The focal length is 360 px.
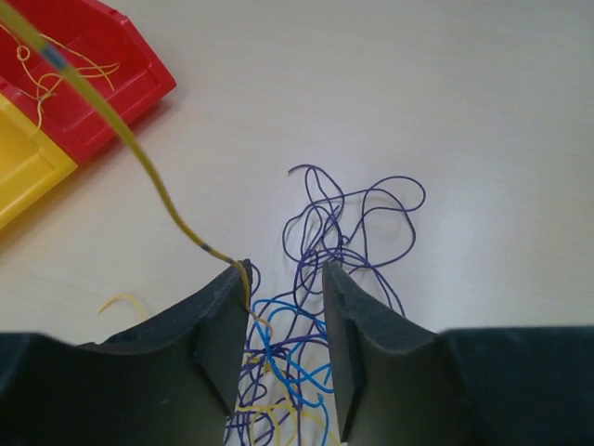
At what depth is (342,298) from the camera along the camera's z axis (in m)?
0.10

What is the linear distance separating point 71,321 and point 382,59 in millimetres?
398

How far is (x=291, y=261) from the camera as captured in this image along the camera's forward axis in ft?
1.02

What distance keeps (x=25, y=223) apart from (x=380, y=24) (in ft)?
1.40

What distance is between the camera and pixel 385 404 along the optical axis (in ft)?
0.18

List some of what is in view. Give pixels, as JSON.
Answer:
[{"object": "banded yellow strand", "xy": [153, 177]}]

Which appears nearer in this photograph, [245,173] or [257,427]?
[257,427]

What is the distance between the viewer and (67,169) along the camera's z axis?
0.32m

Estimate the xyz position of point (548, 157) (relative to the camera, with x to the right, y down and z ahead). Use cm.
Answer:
(23.7, -6.8, 34.4)

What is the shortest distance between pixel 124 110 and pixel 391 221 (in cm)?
26.4

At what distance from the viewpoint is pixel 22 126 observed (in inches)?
11.38

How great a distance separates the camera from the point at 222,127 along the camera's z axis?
1.206 ft

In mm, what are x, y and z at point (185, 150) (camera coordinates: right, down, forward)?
(-113, -77, 359)

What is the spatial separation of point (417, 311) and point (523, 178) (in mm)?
166

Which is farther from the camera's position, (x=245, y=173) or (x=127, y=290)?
(x=245, y=173)

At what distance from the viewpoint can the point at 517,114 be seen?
1.193 ft

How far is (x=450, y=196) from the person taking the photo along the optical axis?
0.33 metres

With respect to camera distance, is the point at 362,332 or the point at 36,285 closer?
the point at 362,332
